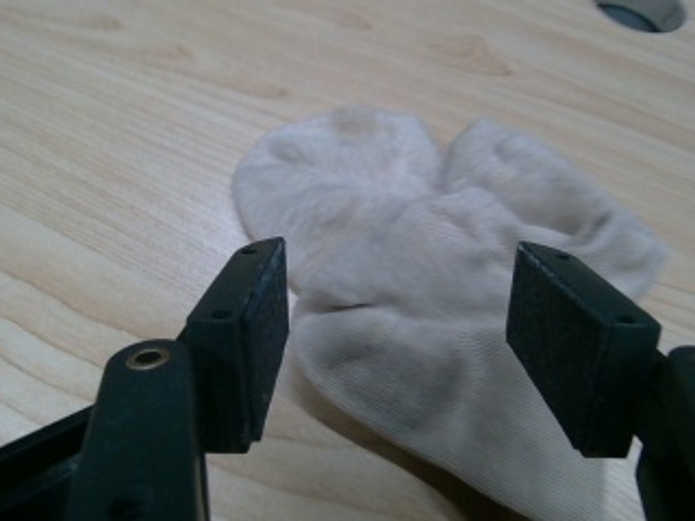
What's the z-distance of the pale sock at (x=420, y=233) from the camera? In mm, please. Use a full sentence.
The distance from the camera to the pale sock at (x=420, y=233) is 126 mm.

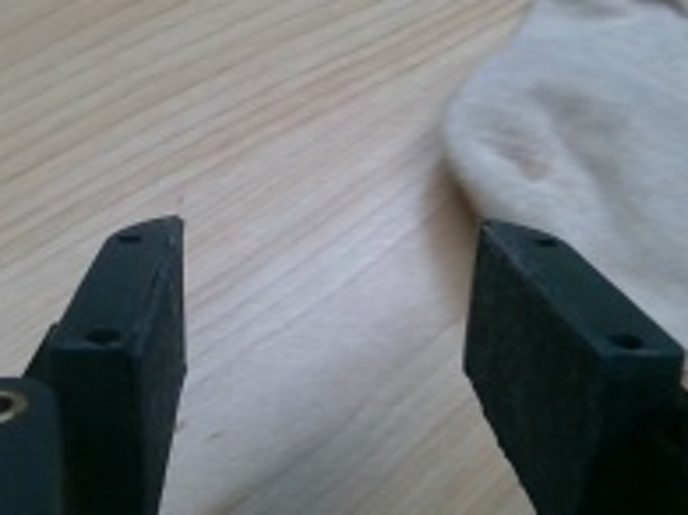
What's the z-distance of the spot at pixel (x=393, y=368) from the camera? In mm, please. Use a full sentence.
The distance from the camera to the spot at pixel (x=393, y=368) is 144 mm.

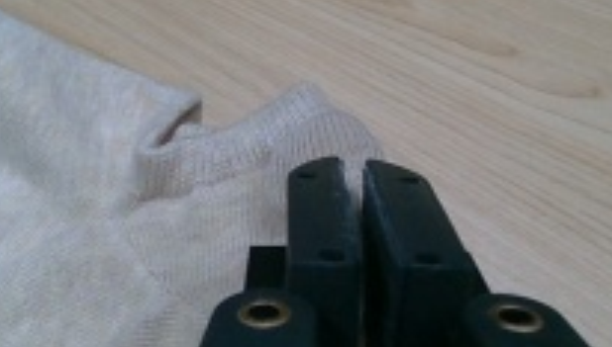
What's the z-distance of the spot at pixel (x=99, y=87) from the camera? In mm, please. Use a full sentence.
The distance from the camera to the spot at pixel (x=99, y=87) is 141 mm.

